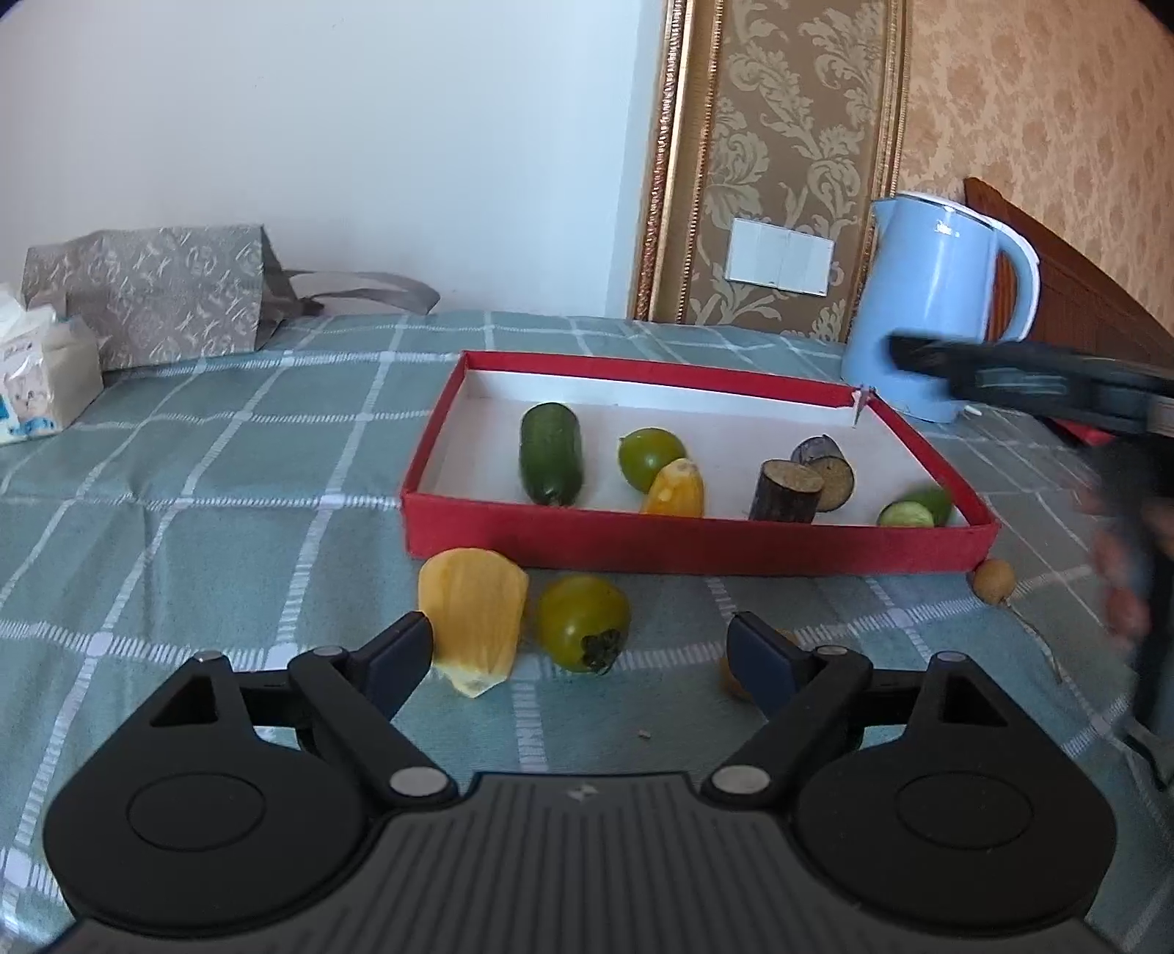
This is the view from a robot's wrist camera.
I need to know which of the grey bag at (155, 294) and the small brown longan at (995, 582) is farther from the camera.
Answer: The grey bag, I'd say.
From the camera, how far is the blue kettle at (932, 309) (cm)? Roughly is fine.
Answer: Maybe 45 cm.
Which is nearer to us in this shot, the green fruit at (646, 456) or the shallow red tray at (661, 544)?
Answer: The shallow red tray is in front.
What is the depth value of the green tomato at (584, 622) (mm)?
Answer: I'd say 175 mm.
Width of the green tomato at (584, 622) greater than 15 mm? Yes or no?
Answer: Yes.
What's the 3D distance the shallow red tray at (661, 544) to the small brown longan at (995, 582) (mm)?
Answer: Approximately 194 mm.
